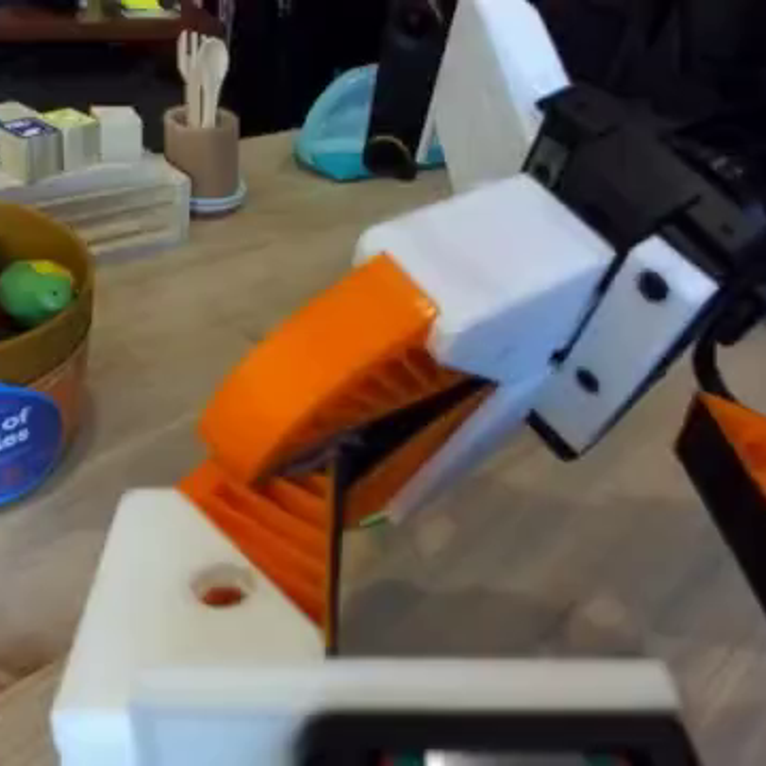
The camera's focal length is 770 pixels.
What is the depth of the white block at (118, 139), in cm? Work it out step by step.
Physical size ≈ 3.7 cm
Endpoints: (118, 107), (118, 160)
Apparent size = 160 − 107 = 53 px
Distance from the camera = focal length × physical size ÷ apparent size = 770 × 3.7 ÷ 53 = 53.8 cm
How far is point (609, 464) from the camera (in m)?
0.454
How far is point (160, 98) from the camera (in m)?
3.032
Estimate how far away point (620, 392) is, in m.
0.197
